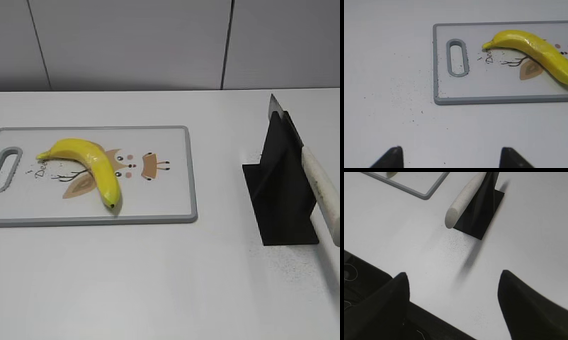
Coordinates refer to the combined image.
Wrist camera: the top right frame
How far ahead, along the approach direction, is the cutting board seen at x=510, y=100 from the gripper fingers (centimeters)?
About 28.6 centimeters, forward only.
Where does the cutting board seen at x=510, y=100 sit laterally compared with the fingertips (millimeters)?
From here, 103 millimeters right.
